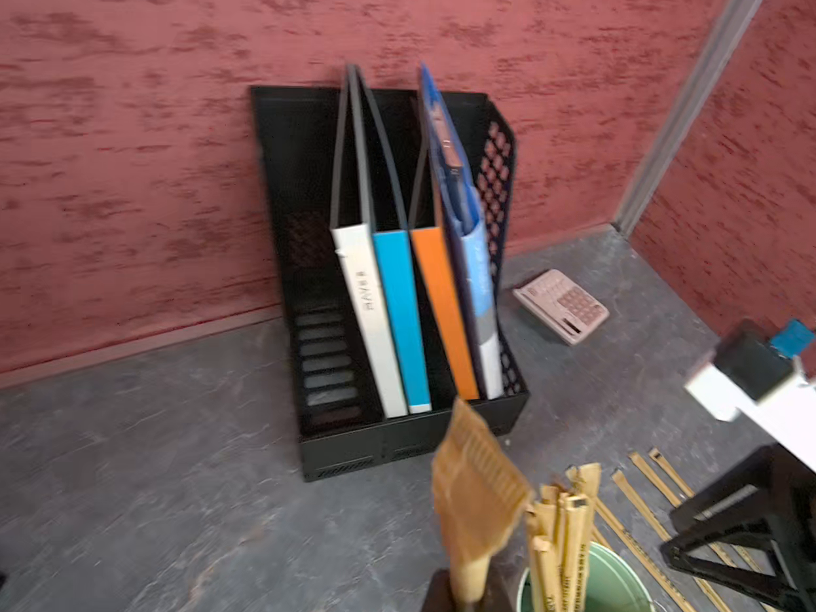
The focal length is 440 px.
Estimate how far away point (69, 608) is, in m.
0.38
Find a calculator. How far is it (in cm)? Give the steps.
Location: (556, 299)
Edge pixels: (534, 279), (592, 330)
Span in pixels = √((592 − 534)² + (330 − 279)²) = 77 px
Actual span ≈ 11.9 cm
Depth = focal length × actual span ÷ span in pixels = 440 × 11.9 ÷ 77 = 68.0 cm
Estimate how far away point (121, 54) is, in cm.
35.6
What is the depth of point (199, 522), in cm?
43.6
